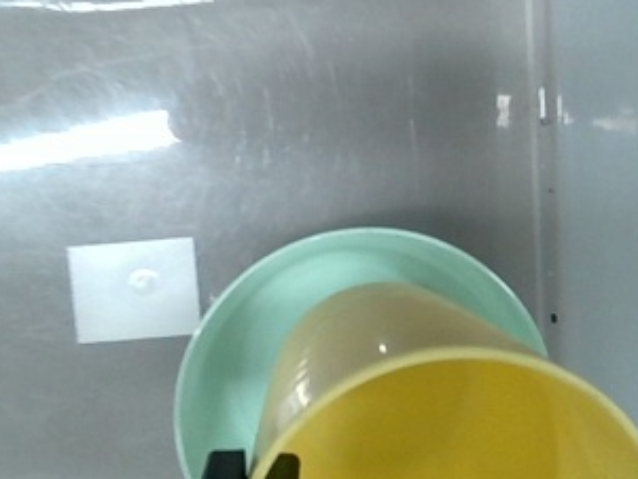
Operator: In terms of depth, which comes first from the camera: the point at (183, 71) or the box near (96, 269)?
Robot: This photo doesn't show any box.
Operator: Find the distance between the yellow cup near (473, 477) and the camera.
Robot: around 0.21 m
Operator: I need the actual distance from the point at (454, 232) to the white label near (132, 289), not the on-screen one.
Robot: around 0.12 m
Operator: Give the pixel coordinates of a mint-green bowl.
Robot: (227, 365)
